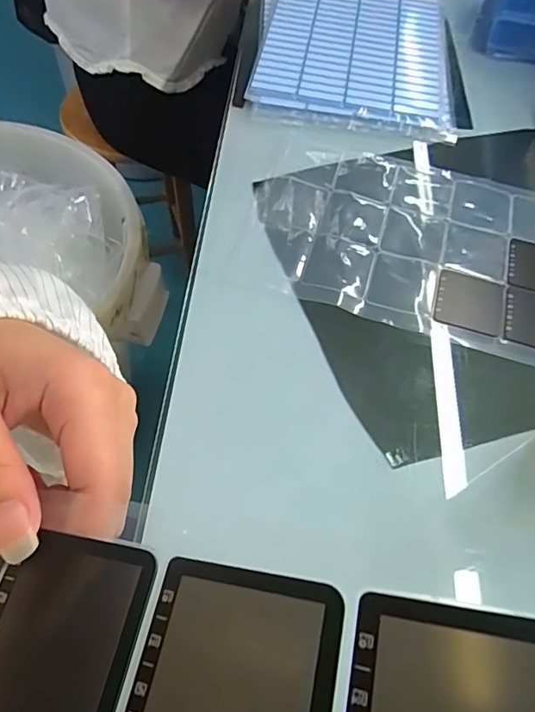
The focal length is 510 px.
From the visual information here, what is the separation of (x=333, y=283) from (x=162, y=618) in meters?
0.32

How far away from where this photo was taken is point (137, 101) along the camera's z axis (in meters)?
0.86

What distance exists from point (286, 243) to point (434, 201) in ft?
0.46

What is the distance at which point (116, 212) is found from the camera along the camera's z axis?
2.446ft

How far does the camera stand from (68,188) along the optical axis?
0.79 meters

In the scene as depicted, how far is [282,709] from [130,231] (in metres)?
0.67

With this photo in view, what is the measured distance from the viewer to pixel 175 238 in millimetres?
1429

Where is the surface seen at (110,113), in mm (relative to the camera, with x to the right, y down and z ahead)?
(-276, -408, 892)

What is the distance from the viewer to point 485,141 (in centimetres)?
56.4

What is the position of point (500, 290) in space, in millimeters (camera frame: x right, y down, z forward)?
(182, -47, 433)

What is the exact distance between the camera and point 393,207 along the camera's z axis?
47.7cm

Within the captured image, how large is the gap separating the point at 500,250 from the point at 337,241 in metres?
0.14

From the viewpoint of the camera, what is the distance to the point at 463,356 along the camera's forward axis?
1.282 ft

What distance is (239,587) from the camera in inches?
5.00

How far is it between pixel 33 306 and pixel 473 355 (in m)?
0.31

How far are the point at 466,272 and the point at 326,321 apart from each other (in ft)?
0.43

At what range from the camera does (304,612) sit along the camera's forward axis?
11.9cm

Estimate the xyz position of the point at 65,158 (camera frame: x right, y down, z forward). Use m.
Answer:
(-0.318, -0.297, 0.789)
